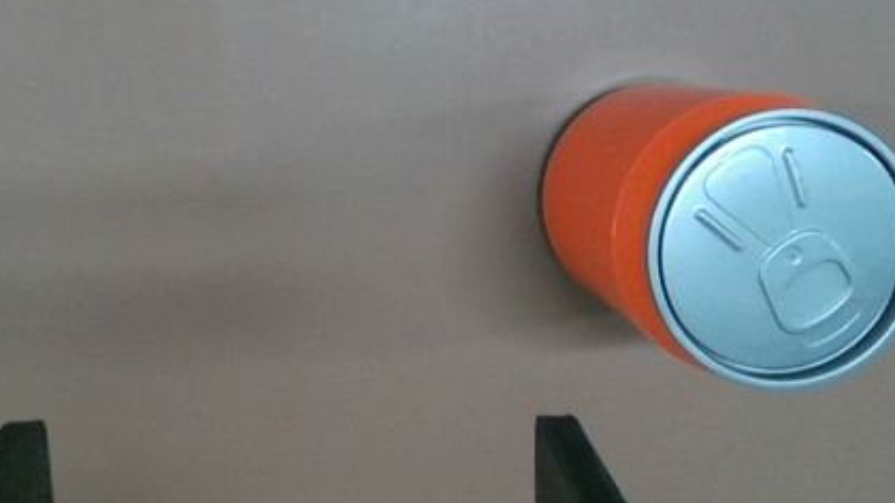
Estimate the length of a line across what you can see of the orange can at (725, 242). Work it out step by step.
Real size ≈ 16.4 cm
Endpoints: (673, 352), (796, 96)
Apparent size = √((796 - 673)² + (352 - 96)²) = 284 px
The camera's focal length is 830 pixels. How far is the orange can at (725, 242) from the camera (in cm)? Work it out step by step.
Depth = focal length · real size / apparent size = 830 · 16.4 / 284 = 47.9 cm
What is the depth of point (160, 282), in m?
0.670
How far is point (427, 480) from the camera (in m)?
0.692
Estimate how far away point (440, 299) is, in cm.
67.7
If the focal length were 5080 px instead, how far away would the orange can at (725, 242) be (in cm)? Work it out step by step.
Depth = focal length · real size / apparent size = 5080 · 16.4 / 284 = 293.4 cm
